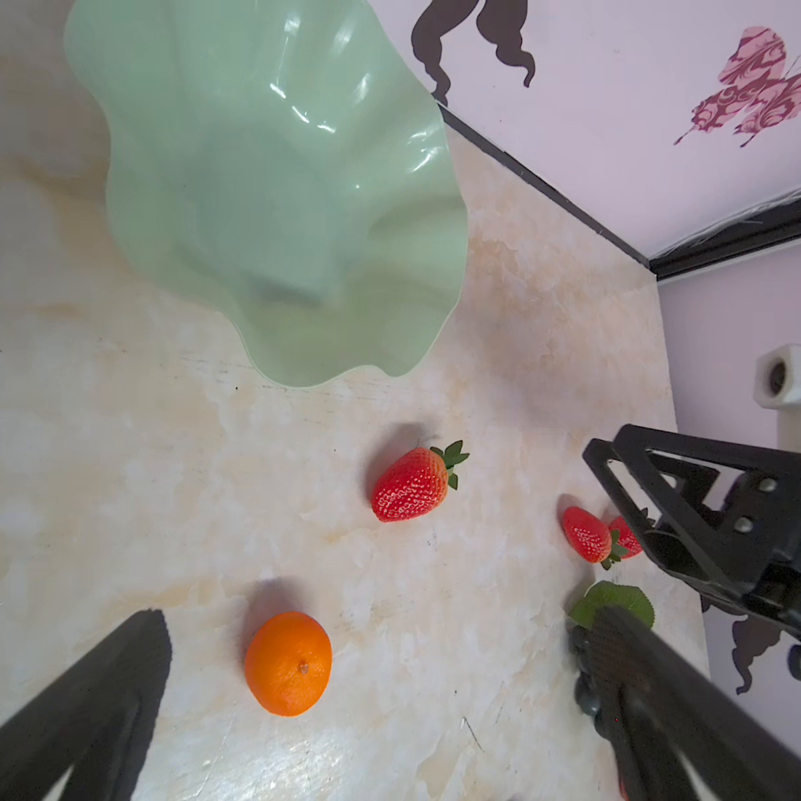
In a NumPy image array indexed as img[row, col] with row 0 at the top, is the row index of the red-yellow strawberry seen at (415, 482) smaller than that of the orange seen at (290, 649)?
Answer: Yes
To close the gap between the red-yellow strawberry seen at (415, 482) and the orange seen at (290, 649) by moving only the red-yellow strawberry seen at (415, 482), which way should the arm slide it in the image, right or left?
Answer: Left
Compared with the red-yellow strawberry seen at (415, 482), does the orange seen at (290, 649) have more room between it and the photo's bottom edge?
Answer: No
